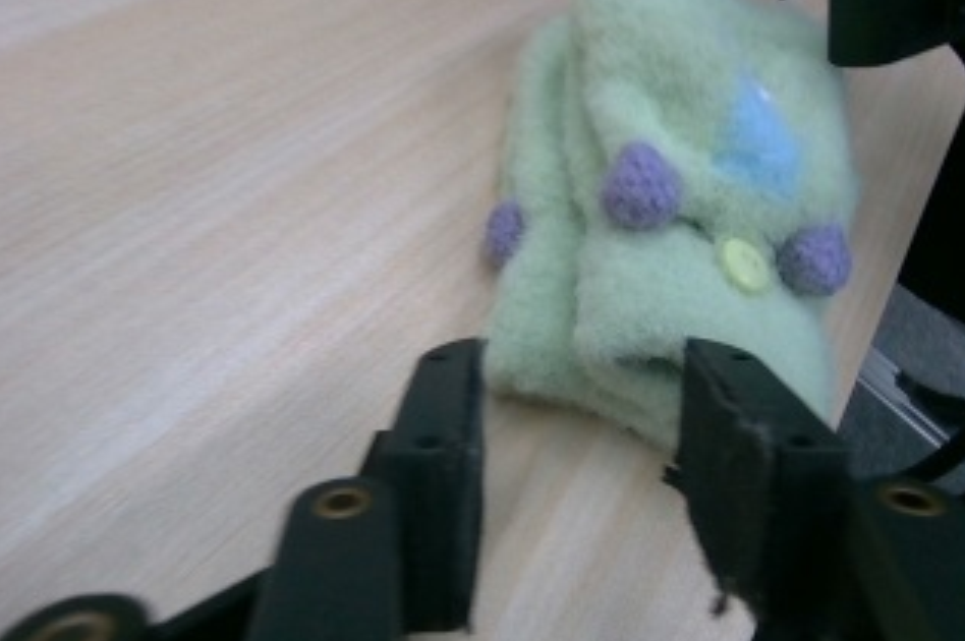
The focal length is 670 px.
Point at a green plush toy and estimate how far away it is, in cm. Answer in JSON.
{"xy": [673, 215], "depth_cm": 13.1}
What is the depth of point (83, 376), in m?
0.109
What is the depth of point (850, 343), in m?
0.187
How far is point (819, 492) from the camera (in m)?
0.072
